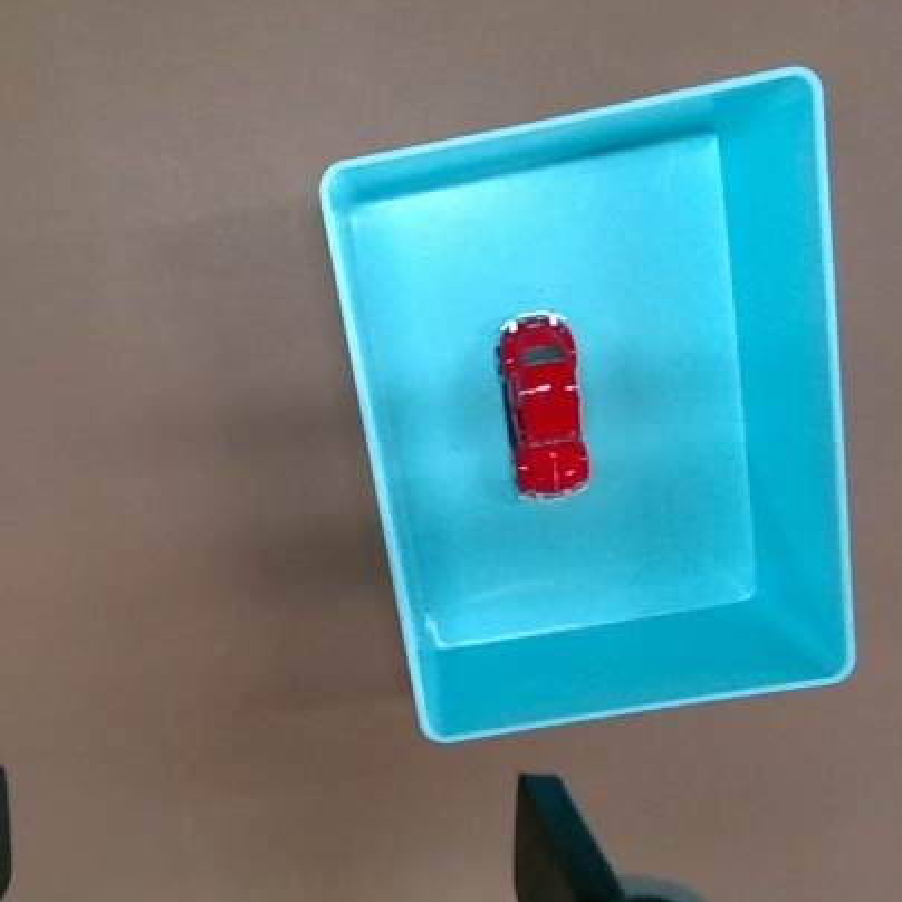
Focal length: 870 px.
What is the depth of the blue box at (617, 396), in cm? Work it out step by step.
Actual span ≈ 32.1 cm
Opposite edges: (565, 116), (676, 705)
Span in the image = √((676 − 565)² + (705 − 116)²) = 599 px
Distance from the camera = focal length × actual span ÷ span in the image = 870 × 32.1 ÷ 599 = 46.6 cm
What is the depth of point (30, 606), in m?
0.59
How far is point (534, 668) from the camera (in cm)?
54.0
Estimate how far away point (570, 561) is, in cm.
56.3
